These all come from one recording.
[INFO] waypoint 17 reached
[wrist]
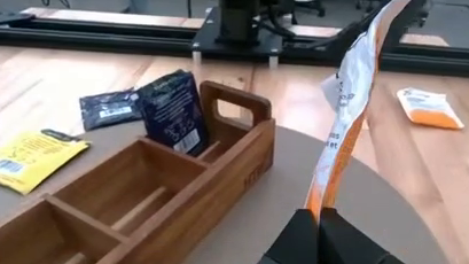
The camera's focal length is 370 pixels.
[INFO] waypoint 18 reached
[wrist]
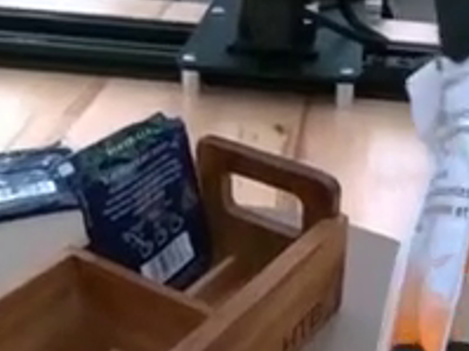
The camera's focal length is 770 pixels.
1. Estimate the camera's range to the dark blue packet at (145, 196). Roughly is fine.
It's about 31 centimeters away.
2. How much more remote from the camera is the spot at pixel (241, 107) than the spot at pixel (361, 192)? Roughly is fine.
It's 10 centimeters deeper.
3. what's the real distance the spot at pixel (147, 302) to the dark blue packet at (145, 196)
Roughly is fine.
5 centimeters or so.
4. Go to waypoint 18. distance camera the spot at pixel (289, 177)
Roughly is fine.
Roughly 32 centimeters.
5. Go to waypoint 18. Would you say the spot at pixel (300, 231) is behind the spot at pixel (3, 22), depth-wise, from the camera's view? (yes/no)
No
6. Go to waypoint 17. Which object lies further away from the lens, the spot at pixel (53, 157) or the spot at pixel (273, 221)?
The spot at pixel (53, 157) is deeper.
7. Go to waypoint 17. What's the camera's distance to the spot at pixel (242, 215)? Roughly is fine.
Looks like 29 centimeters.
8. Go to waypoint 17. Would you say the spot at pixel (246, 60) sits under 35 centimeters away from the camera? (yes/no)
No
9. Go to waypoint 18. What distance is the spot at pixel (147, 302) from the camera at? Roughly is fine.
I'd say 28 centimeters.
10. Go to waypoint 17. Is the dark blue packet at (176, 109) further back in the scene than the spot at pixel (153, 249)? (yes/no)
Yes
